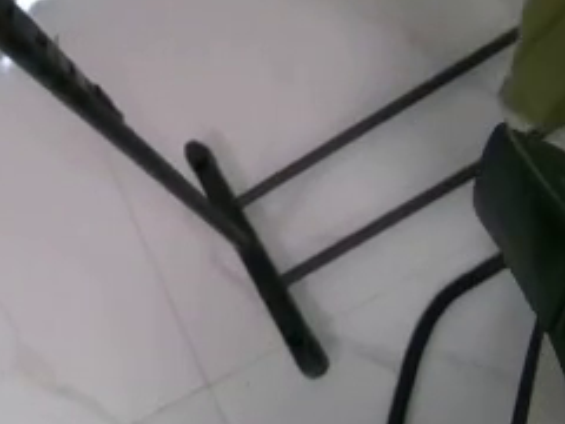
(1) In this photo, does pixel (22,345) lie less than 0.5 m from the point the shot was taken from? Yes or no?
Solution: no
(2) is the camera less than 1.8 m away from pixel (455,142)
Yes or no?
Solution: yes
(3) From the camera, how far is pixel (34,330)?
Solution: 1.22 m
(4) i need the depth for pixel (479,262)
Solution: 1.11 m
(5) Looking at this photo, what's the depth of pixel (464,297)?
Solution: 1.11 m
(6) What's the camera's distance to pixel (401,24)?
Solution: 1.25 m
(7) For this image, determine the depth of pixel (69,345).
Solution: 1.20 m
